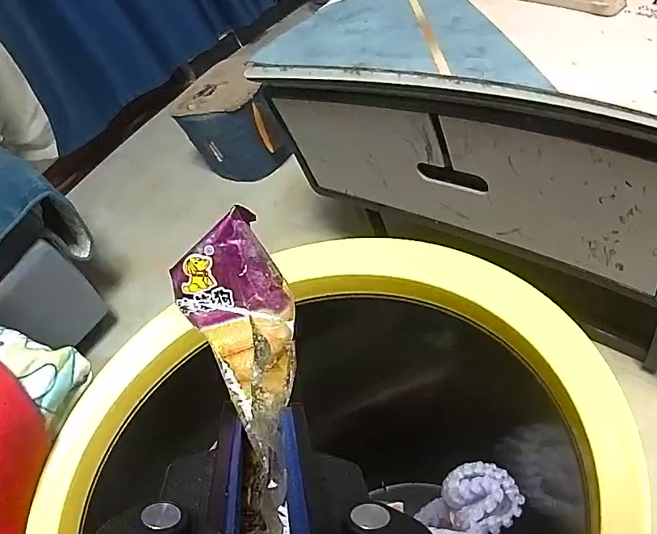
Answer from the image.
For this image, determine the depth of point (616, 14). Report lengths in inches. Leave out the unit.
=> 18.7
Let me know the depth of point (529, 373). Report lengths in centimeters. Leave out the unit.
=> 19.1
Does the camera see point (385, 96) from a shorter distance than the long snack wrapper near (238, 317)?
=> no
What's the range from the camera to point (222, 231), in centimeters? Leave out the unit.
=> 12.5
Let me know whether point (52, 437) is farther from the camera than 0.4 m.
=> no
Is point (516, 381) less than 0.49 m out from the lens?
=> yes
